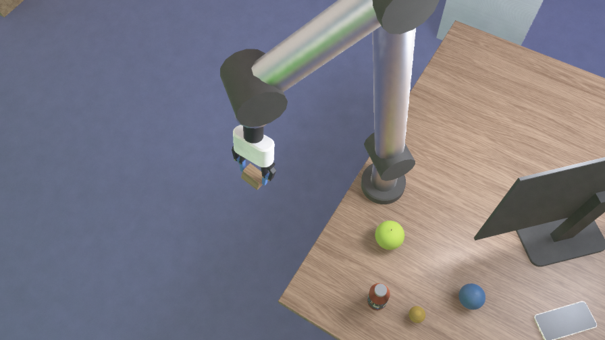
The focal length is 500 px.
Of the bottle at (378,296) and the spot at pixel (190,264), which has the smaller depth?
the bottle at (378,296)
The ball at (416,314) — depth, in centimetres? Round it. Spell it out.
one hundred twenty-seven centimetres
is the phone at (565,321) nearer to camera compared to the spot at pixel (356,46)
yes
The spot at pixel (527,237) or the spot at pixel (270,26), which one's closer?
the spot at pixel (527,237)
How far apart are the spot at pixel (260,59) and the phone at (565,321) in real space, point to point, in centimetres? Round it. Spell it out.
one hundred three centimetres
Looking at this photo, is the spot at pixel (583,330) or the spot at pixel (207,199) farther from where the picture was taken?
the spot at pixel (207,199)
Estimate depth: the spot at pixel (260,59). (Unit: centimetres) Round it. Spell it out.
eighty-nine centimetres
